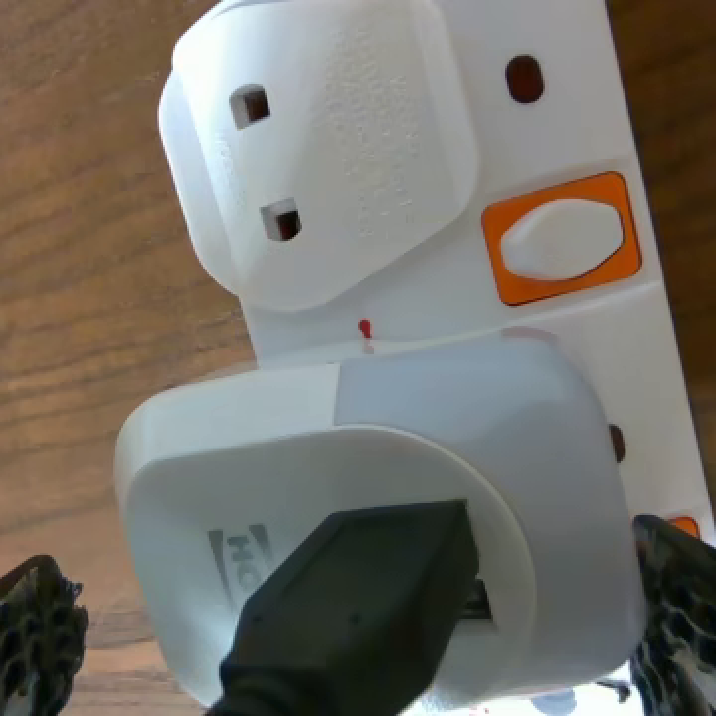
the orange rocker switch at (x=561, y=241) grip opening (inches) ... 0.6
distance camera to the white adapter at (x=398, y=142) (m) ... 0.093
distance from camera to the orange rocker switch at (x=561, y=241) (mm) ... 94
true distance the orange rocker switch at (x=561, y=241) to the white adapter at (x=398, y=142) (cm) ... 2.8
